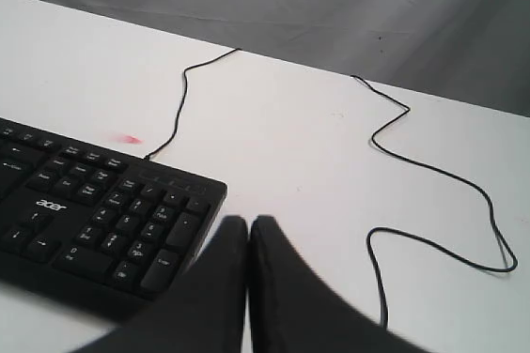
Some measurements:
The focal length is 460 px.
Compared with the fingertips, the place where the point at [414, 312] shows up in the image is lower.
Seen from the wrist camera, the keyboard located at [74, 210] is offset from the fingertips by 12.2 cm left.
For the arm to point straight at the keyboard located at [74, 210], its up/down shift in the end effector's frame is 9.0 cm down.
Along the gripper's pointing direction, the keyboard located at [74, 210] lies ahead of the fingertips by 20.1 cm.
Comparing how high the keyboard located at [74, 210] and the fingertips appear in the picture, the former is higher.
